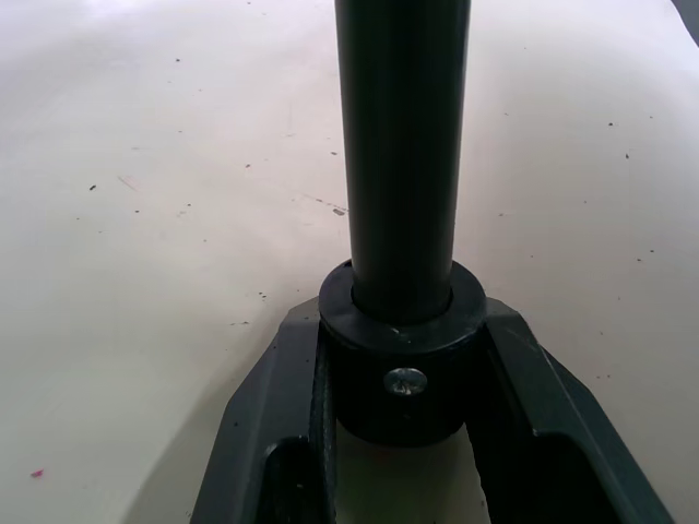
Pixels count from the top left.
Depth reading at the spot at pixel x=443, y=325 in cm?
6.9 cm.
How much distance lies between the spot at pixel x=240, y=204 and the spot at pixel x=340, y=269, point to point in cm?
7.0 cm.
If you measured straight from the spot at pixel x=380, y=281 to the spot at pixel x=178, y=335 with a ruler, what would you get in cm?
6.3 cm.
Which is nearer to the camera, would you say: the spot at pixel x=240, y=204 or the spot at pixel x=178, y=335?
The spot at pixel x=178, y=335.
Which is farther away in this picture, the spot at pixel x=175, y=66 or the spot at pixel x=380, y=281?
The spot at pixel x=175, y=66.
